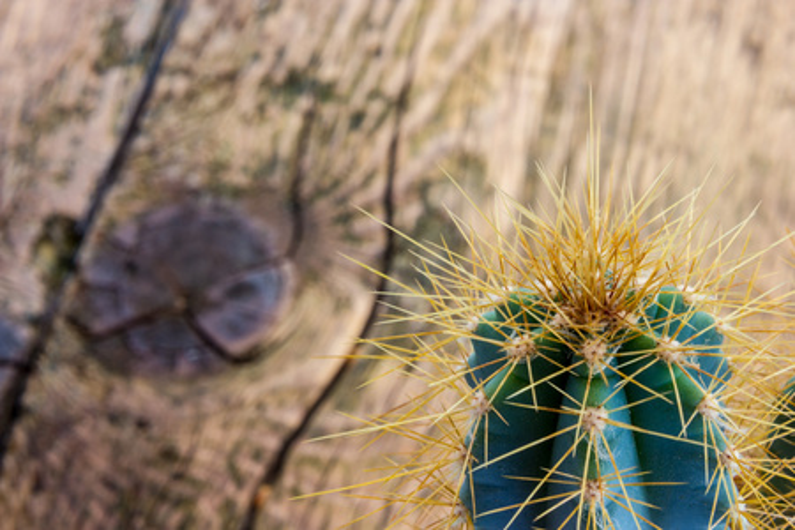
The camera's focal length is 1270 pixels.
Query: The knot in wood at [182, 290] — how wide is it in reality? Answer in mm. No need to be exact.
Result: 37
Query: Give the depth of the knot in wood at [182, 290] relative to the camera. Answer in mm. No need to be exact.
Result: 208
